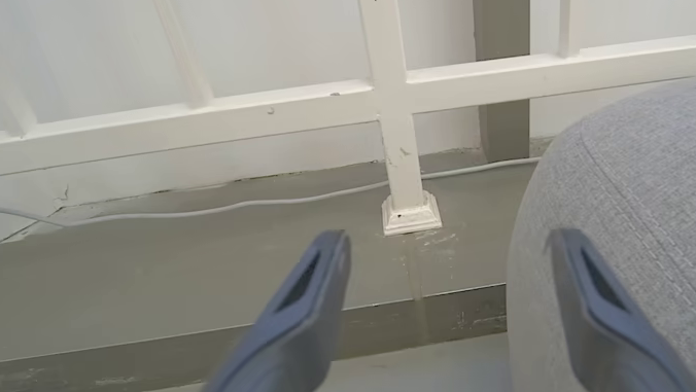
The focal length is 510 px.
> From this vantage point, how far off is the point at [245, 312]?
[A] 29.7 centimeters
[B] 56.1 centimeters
[B] 56.1 centimeters
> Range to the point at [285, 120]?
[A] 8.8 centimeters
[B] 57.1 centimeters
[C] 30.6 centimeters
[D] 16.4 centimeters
[B] 57.1 centimeters
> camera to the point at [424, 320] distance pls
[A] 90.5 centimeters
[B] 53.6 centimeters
[B] 53.6 centimeters
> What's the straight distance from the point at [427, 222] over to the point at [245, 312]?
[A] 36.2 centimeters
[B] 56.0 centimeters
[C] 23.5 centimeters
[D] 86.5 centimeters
[C] 23.5 centimeters
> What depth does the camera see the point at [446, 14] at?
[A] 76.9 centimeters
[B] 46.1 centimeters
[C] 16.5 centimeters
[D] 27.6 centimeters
[A] 76.9 centimeters
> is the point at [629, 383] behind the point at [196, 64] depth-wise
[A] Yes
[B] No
[B] No
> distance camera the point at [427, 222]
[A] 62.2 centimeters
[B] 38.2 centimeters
[A] 62.2 centimeters
